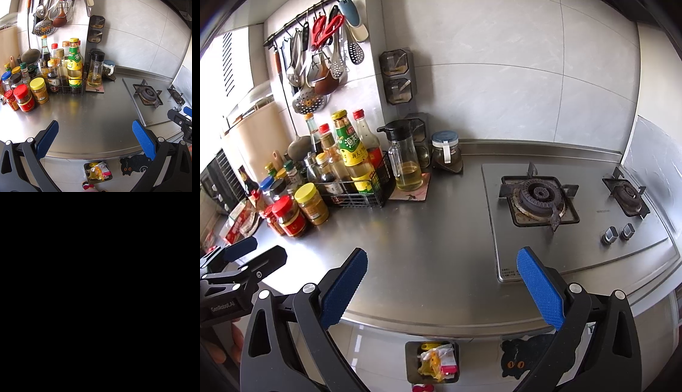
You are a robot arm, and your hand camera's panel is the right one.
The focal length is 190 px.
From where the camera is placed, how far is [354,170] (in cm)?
41.6

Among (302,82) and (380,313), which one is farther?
(302,82)

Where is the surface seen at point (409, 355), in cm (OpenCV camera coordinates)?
(-12.4, 62.5, 53.2)

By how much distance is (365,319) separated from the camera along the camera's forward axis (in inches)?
10.58

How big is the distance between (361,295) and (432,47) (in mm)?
681

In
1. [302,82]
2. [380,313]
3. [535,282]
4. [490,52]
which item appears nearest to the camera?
[535,282]

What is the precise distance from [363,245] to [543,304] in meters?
0.41

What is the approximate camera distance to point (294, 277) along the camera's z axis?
0.32m

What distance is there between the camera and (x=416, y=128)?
0.53 metres

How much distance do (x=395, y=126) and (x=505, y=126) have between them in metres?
0.40

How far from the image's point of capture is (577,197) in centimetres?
43.6

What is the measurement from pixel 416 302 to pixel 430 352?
0.49 metres

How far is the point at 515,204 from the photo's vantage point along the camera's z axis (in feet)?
1.46

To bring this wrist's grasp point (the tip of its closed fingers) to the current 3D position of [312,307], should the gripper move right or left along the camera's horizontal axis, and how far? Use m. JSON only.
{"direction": "left", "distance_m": 0.054}

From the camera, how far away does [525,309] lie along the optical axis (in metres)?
0.26

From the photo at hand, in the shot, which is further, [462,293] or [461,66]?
[461,66]

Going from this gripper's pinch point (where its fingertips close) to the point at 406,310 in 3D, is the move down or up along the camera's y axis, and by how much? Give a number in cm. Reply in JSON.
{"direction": "down", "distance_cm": 16.3}

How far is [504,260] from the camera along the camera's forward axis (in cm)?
33.2

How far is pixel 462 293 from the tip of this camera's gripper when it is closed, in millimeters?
224

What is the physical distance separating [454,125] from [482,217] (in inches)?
13.97

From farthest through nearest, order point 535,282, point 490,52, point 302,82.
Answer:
point 490,52
point 302,82
point 535,282

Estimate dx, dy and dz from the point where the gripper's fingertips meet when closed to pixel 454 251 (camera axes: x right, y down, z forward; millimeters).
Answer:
(27, 74, 244)

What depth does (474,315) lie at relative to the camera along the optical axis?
0.27 metres

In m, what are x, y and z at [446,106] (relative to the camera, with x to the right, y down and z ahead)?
(0.021, -0.307, 0.571)

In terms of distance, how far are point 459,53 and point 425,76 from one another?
5.31 inches

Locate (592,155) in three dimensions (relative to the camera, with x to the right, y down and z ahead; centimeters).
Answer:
(66.8, -18.8, 59.4)

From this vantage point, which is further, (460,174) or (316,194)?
(460,174)
